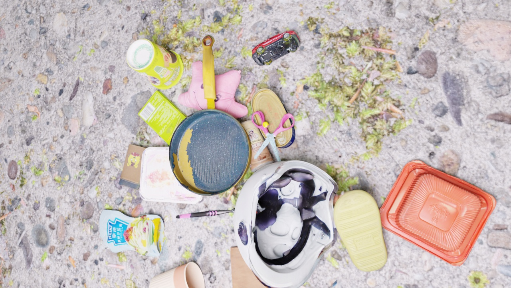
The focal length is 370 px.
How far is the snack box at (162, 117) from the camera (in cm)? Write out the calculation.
Opposite edges: (156, 90), (168, 144)
Physical span ≈ 14.6 cm
Span in the image = √((168 − 156)² + (144 − 90)²) = 55 px
Distance = focal length × physical span / span in the image = 370 × 14.6 / 55 = 98.2 cm
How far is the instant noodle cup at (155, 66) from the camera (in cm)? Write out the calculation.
Opposite edges: (126, 51), (181, 76)
Physical span ≈ 15.6 cm
Span in the image = √((181 − 126)² + (76 − 51)²) = 60 px
Distance = focal length × physical span / span in the image = 370 × 15.6 / 60 = 96.2 cm
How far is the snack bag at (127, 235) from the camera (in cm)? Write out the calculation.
Opposite edges: (98, 229), (164, 237)
Physical span ≈ 17.3 cm
Span in the image = √((164 − 98)² + (237 − 229)²) = 66 px
Distance = focal length × physical span / span in the image = 370 × 17.3 / 66 = 97.0 cm
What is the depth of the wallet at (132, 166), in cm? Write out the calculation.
Opposite edges: (138, 145), (128, 186)
Physical span ≈ 11.3 cm
Span in the image = √((138 − 128)² + (186 − 145)²) = 42 px
Distance = focal length × physical span / span in the image = 370 × 11.3 / 42 = 99.5 cm
